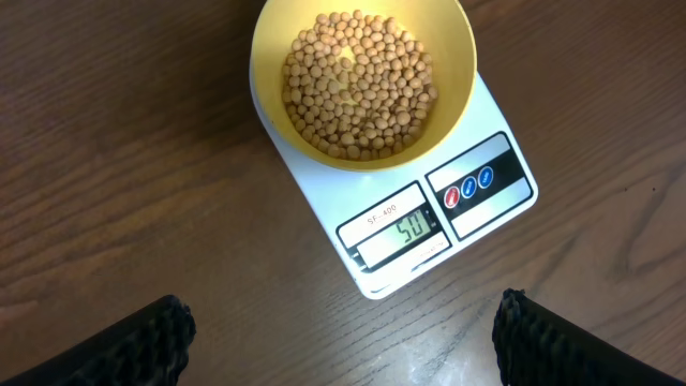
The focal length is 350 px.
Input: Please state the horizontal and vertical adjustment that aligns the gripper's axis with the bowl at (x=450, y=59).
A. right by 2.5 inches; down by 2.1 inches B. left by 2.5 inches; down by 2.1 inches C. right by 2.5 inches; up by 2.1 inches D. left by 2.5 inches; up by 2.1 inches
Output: C
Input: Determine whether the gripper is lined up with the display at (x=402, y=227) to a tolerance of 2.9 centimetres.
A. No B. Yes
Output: A
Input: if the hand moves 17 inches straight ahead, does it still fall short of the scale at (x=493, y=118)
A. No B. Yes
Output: A
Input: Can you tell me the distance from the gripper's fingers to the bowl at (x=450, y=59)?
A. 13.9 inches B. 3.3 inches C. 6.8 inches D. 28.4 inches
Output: C
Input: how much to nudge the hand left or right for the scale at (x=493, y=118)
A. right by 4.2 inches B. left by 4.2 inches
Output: A
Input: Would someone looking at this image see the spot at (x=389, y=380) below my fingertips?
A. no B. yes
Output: B
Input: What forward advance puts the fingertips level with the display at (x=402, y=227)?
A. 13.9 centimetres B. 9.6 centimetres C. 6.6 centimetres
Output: A
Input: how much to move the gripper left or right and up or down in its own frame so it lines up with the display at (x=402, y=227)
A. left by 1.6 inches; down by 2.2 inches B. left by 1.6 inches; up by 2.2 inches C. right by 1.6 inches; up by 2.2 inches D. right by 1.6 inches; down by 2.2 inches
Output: D
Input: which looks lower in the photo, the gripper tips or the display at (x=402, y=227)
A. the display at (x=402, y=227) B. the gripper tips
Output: B
